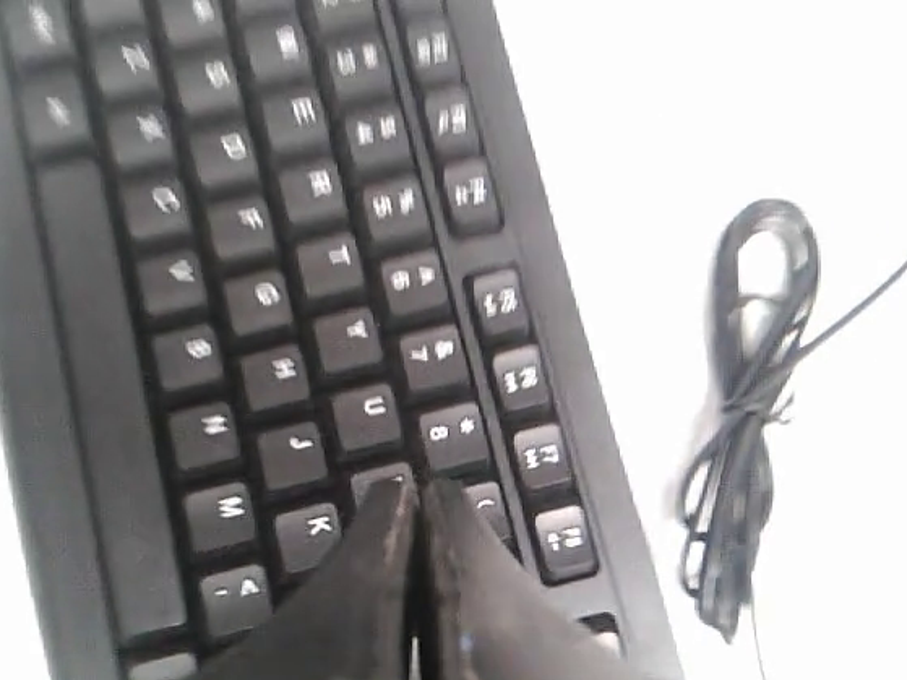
If the camera were level and pointing due south, would the keyboard at x=273, y=271 be toward the east or west? Answer: east
If the space bar gets towed away from the middle of the image, which side goes last, right or left? Answer: right
If a hook dragged the space bar horizontally until it lined up with the picture's centre, would it move left or right? Answer: right
